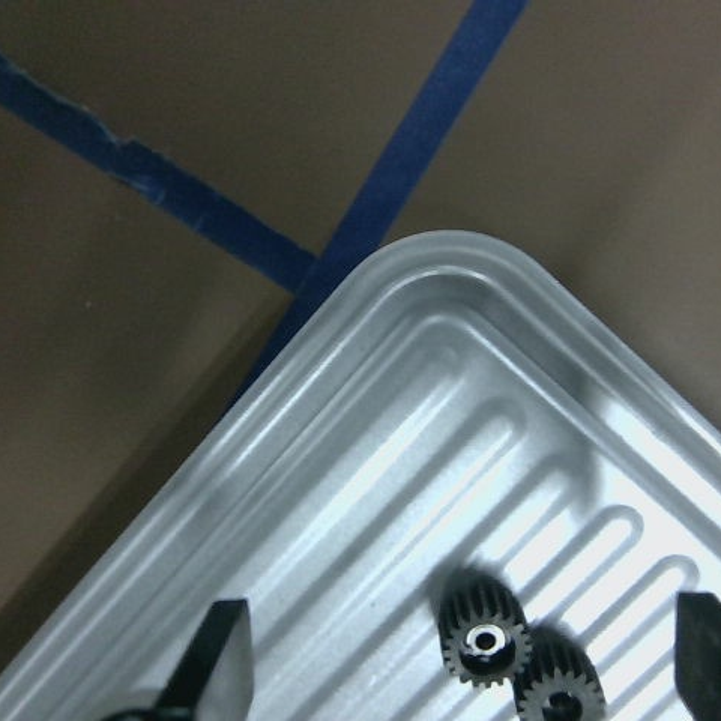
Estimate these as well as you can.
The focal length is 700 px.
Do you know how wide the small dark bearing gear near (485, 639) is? 2.0 cm
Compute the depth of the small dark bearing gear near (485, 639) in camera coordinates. 16.9 cm
